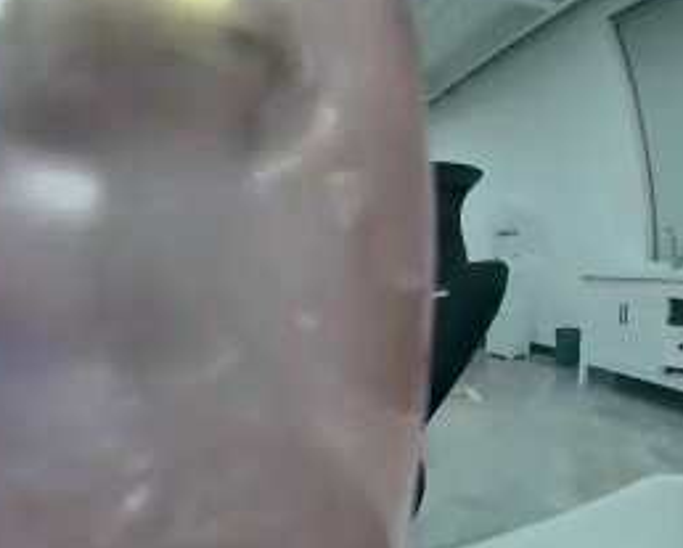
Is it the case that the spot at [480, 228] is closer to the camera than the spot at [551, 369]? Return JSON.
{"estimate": false}

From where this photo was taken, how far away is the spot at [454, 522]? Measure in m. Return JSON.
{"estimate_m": 1.4}

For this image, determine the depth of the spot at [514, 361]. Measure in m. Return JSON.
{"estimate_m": 3.6}

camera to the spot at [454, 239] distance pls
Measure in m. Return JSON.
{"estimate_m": 0.6}

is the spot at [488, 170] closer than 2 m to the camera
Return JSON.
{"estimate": false}

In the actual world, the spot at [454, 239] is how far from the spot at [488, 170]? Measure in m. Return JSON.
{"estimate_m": 4.0}

